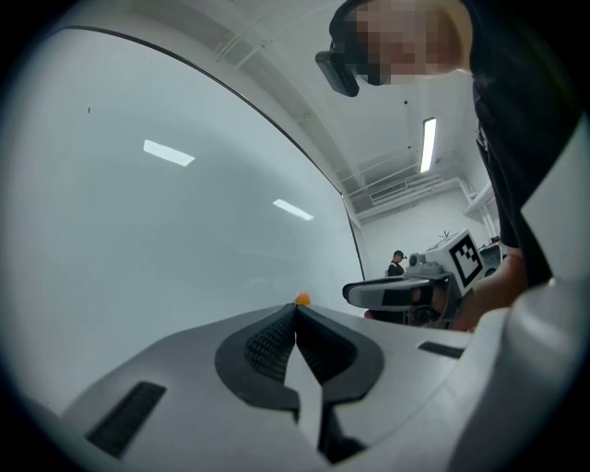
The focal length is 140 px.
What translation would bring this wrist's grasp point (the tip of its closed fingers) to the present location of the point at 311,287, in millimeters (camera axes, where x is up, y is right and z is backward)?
(-39, 19, -133)

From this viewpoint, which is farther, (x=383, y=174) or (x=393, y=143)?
(x=383, y=174)

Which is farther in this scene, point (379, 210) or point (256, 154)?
point (379, 210)

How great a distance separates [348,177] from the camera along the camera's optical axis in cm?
307.7

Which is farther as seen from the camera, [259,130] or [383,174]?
[383,174]

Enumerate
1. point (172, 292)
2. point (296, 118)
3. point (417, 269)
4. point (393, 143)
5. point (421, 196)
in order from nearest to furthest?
point (172, 292), point (417, 269), point (296, 118), point (393, 143), point (421, 196)

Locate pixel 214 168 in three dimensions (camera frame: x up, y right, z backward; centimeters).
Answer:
(8.8, -10.5, -15.4)

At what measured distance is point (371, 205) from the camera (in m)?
3.651

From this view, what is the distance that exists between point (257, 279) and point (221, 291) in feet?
0.153

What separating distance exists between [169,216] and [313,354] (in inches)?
6.54

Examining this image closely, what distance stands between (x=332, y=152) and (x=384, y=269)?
10.158 feet

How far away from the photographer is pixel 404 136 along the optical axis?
2.025m

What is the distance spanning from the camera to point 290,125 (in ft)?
5.392

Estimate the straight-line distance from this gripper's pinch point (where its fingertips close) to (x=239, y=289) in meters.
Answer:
0.075

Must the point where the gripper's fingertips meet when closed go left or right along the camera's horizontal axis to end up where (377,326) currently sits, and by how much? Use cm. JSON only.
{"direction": "right", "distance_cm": 3.8}

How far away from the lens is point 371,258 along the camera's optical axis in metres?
3.504

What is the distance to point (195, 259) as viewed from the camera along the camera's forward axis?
0.112 metres

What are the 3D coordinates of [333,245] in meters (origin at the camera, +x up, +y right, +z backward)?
(-0.027, 0.104, -0.383)

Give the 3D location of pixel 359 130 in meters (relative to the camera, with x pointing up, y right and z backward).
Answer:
(1.886, 1.117, -1.998)

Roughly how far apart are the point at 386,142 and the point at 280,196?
10.674 ft

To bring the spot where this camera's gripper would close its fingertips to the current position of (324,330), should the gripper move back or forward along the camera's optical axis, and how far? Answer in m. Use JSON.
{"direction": "back", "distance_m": 0.036}

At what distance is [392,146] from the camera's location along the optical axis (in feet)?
7.425

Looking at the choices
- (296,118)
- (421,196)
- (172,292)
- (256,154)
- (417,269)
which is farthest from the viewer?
(421,196)

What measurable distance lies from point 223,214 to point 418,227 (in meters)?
4.473

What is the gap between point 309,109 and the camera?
1683 mm

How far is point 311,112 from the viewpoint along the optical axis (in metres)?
1.729

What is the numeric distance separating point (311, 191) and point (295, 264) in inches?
9.29
